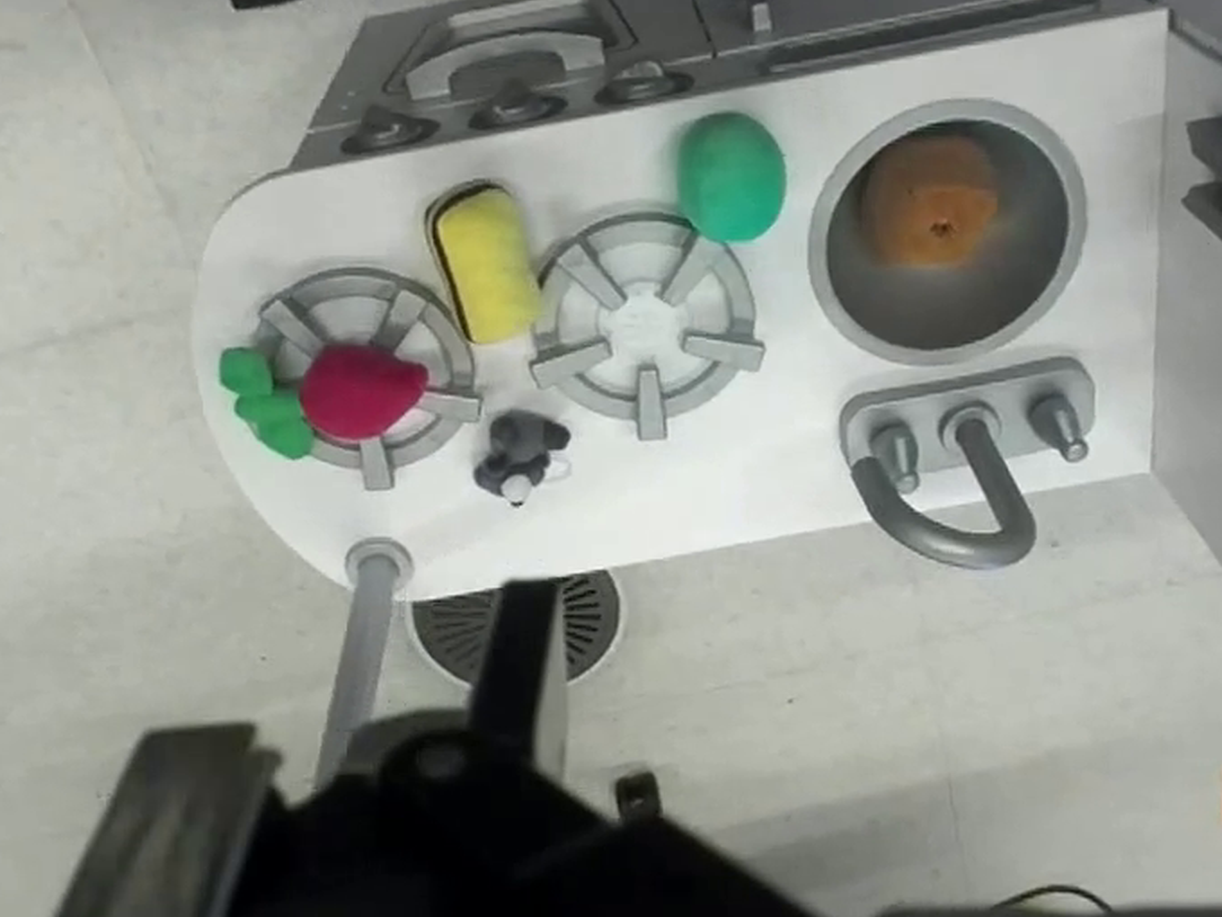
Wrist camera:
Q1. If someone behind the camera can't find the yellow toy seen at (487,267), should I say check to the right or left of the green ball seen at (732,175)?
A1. Left

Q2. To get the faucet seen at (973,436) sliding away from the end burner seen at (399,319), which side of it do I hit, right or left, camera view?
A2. Left

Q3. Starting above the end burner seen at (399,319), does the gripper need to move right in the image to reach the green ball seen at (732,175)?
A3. Yes

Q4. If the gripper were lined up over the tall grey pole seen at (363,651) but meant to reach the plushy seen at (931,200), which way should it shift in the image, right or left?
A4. Right

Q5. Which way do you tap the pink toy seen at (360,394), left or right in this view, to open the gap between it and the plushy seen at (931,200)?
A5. Left

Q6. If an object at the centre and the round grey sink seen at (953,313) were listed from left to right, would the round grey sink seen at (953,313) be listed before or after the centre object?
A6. After

